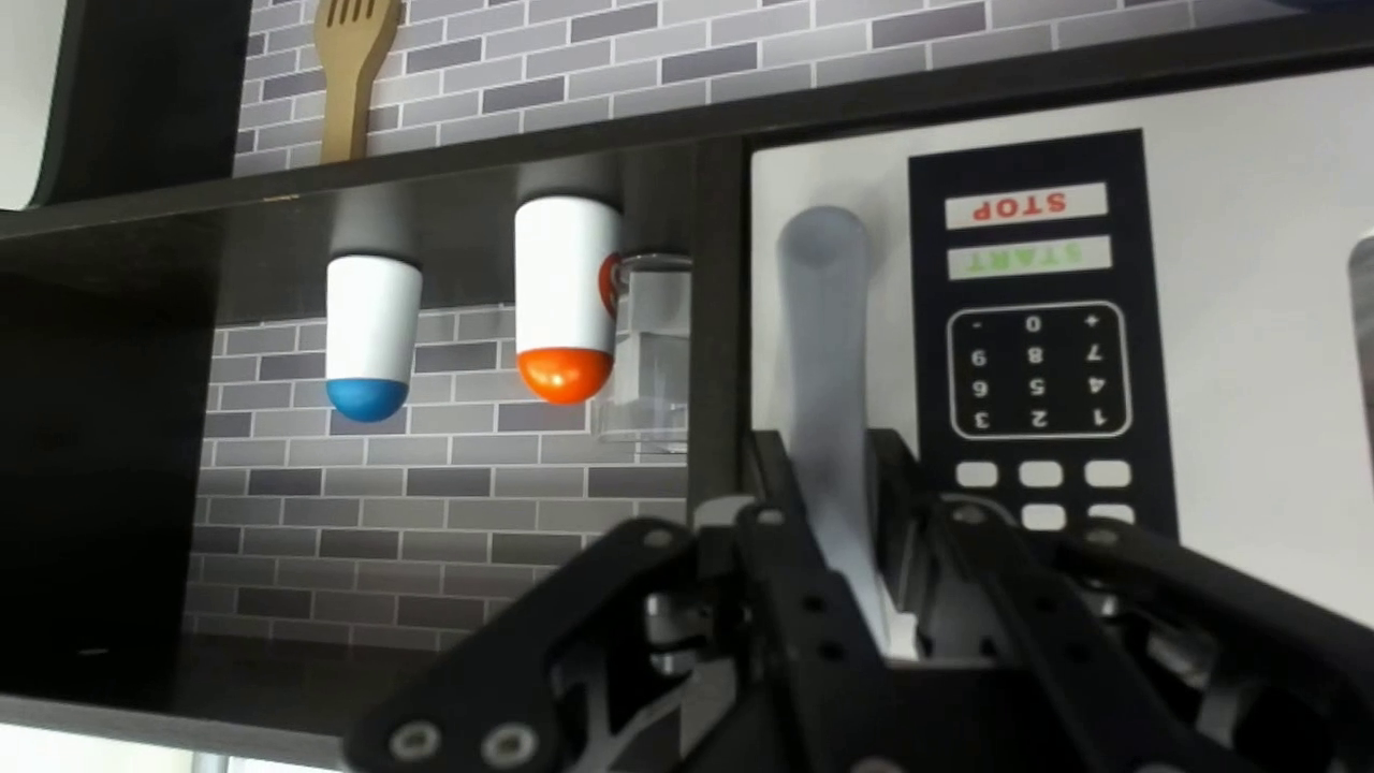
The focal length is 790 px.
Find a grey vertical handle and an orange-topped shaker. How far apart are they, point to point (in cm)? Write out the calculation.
Grey vertical handle: at (824, 311), depth ≈ 16.9 cm
Orange-topped shaker: at (565, 280), depth ≈ 23.9 cm
Difference in the image plane ≈ 6.8 cm
Depth difference = 23.9 - 16.9 = 7.0 cm
Distance = sqrt(difference in the image plane^2 + depth difference^2) = sqrt(6.8^2 + 7.0^2) = 9.8 cm
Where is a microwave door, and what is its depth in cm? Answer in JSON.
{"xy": [1256, 280], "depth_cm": 16.7}
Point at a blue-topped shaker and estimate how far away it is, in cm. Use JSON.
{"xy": [373, 323], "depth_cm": 29.7}
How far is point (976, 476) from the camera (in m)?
0.174
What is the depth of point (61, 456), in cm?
35.1
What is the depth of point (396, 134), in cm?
38.5
